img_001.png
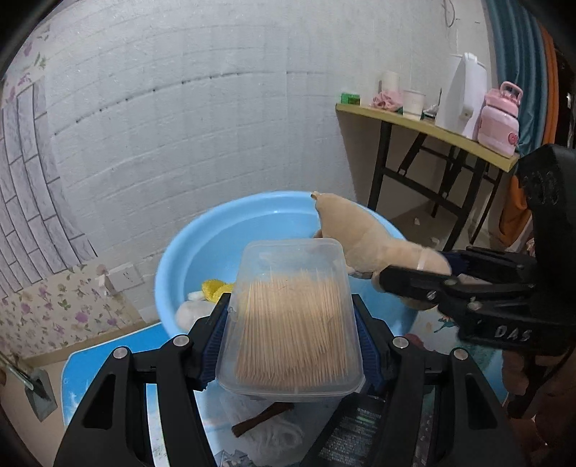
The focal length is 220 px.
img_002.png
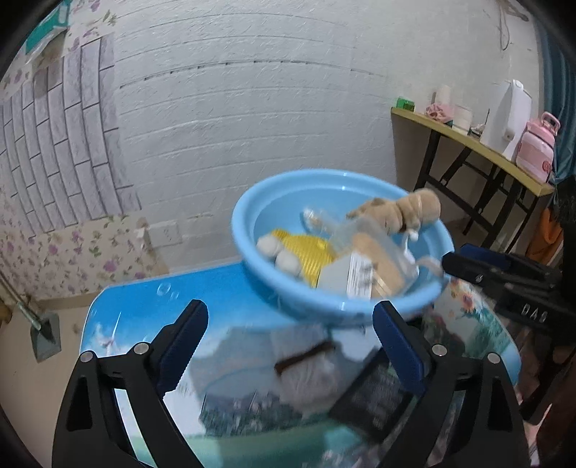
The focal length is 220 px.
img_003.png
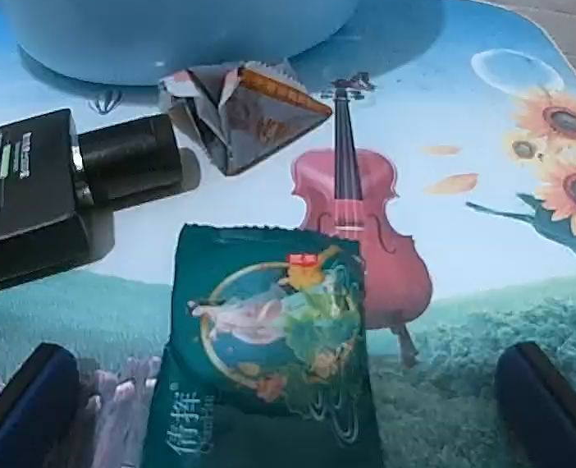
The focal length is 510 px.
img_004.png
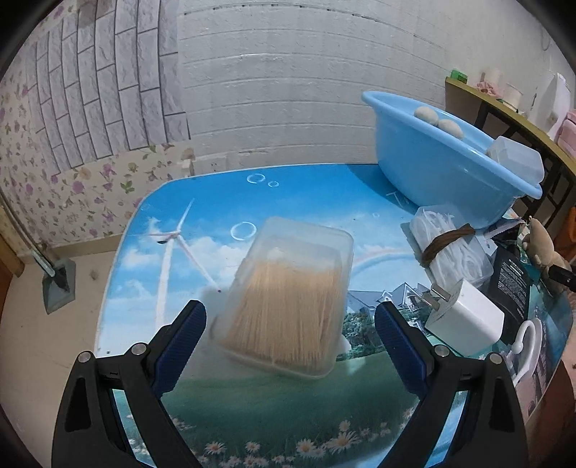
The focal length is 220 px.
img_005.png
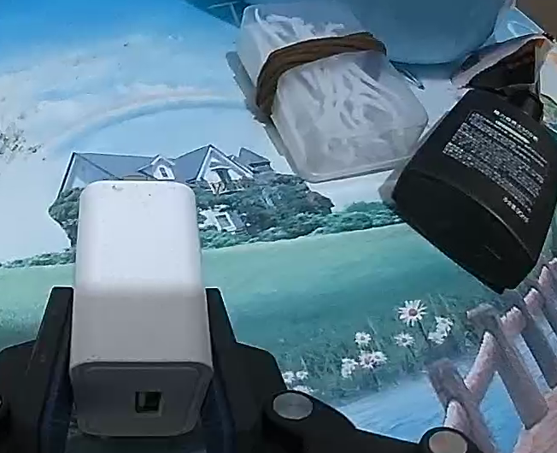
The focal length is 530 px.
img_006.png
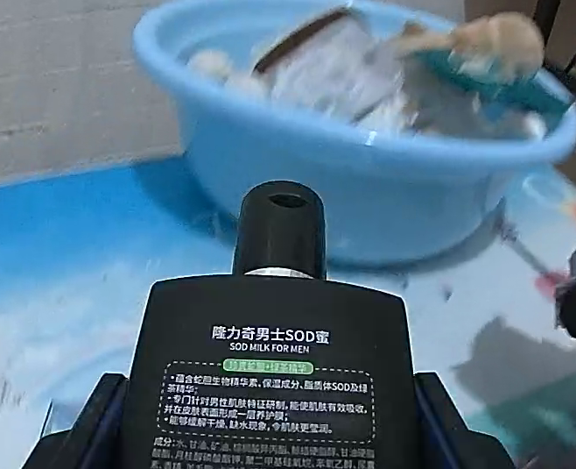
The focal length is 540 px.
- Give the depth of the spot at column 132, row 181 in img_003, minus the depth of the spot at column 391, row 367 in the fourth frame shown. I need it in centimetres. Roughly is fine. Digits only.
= 4
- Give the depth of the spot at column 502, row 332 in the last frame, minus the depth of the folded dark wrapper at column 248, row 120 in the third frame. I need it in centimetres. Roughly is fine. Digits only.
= 9
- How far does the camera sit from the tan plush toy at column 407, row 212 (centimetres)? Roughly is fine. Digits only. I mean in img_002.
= 23
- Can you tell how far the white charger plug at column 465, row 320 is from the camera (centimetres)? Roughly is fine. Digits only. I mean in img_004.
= 9
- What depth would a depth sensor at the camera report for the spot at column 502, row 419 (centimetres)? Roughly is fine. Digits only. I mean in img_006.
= 21
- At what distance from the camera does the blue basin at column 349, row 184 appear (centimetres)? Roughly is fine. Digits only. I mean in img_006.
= 23
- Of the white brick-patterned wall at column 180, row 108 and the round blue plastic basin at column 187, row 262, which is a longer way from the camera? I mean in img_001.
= white brick-patterned wall
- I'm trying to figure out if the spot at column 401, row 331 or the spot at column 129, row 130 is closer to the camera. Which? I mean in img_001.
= spot at column 401, row 331
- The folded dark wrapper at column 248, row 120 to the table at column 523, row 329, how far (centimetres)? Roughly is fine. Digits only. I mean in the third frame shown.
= 11
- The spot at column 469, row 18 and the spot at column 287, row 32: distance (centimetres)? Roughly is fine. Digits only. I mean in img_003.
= 14
